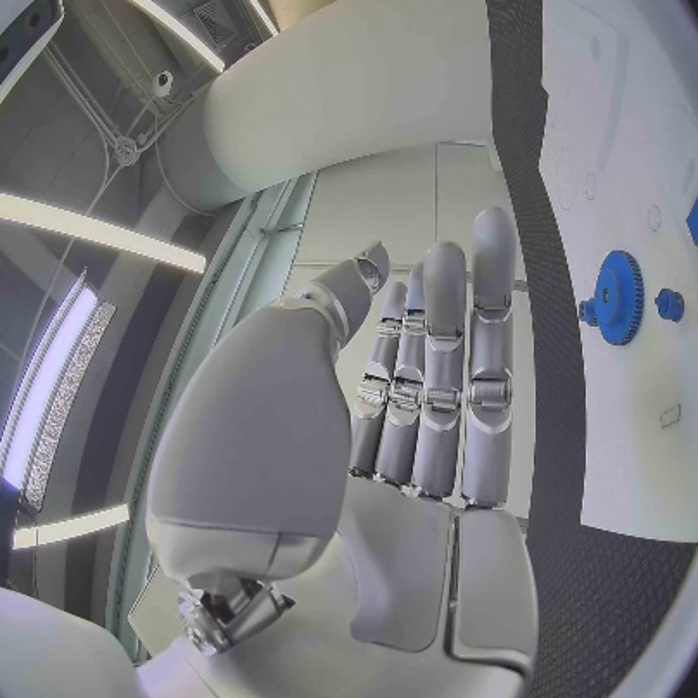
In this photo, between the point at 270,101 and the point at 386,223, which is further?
the point at 386,223

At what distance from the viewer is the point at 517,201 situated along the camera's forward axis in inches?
13.53

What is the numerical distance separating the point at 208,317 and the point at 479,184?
7.214 ft

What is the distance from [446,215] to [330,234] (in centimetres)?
80.9

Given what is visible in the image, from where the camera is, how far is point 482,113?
817 millimetres

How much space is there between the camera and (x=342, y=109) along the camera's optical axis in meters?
0.981

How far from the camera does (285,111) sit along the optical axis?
3.356ft

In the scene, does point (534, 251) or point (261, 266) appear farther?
point (261, 266)

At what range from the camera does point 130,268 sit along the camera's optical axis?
132.2cm

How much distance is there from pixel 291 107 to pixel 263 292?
1148 mm

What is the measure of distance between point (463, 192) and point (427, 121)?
0.539 metres

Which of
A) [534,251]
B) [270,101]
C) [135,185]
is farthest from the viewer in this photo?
[135,185]

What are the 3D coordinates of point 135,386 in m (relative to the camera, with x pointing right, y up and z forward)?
(-1.824, -0.274, 1.506)

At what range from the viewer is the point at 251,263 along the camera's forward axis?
194.7cm

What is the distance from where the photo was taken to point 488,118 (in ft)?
2.698

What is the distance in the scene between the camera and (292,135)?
1.134 m

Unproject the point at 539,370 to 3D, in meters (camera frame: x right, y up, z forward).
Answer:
(0.261, -0.025, 0.264)

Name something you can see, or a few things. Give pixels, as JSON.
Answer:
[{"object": "gear", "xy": [621, 296]}]
